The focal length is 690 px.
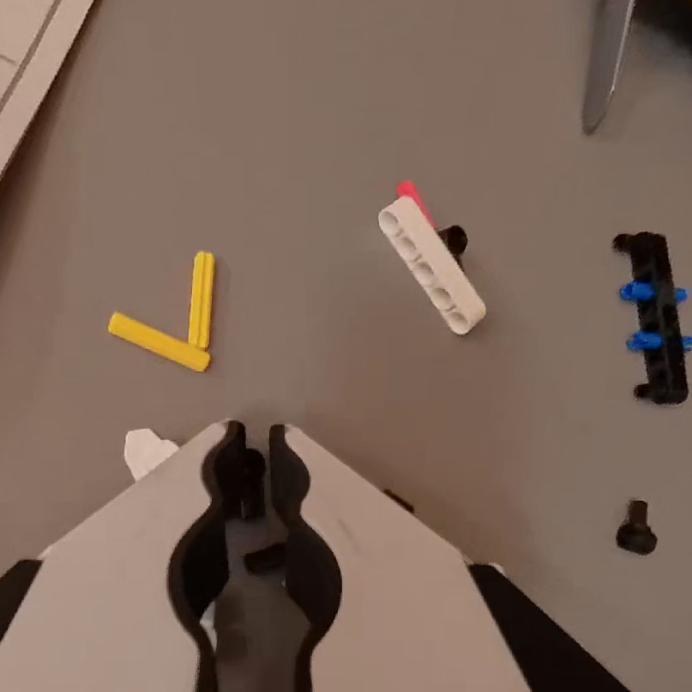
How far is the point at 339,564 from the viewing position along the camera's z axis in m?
0.092

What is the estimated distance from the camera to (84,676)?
0.069m

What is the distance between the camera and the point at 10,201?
0.502ft

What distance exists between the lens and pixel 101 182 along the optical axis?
165 mm

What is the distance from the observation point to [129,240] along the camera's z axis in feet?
0.536

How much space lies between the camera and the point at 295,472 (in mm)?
121

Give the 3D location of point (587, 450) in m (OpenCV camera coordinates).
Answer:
(0.070, 0.034, 0.212)

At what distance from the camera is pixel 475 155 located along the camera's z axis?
0.226 meters

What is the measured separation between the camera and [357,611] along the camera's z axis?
0.272 feet

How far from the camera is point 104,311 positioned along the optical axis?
155 millimetres
